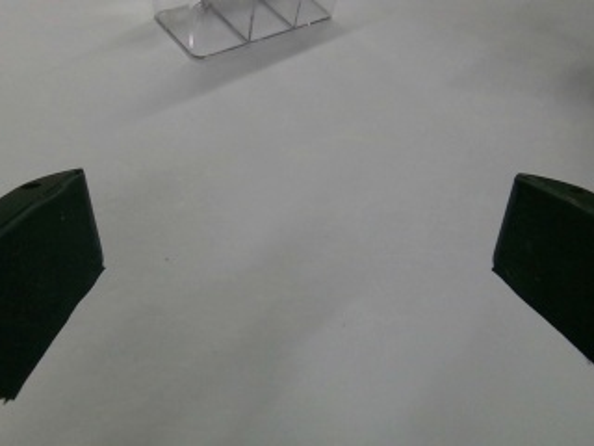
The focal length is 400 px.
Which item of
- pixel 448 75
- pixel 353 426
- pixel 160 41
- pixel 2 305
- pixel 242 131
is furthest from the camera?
pixel 448 75

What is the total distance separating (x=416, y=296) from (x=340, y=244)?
0.045 metres

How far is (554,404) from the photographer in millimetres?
186

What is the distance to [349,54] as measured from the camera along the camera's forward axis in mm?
299

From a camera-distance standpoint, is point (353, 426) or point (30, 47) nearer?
point (353, 426)

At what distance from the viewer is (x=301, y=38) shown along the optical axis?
298 millimetres

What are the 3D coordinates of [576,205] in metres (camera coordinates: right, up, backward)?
(0.050, 0.003, -0.075)

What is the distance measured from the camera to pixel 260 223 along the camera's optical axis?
0.204 meters

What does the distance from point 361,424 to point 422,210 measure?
12.0 cm

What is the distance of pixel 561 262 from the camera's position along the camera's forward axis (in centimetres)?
7.9

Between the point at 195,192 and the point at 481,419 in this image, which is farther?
the point at 195,192

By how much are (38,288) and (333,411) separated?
0.130 m

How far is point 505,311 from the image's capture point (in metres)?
0.207

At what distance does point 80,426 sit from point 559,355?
0.700 ft

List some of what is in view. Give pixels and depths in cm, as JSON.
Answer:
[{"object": "tray", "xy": [242, 25], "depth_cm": 26.2}]

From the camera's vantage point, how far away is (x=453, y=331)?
194 millimetres

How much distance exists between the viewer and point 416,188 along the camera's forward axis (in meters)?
0.240

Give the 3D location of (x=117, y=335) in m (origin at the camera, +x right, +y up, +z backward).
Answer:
(-0.074, -0.046, -0.161)
